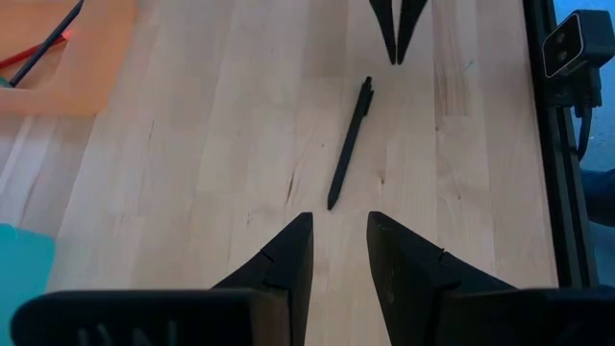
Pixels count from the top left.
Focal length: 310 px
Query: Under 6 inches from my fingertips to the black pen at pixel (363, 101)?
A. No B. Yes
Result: A
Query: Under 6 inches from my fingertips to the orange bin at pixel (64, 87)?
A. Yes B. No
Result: B
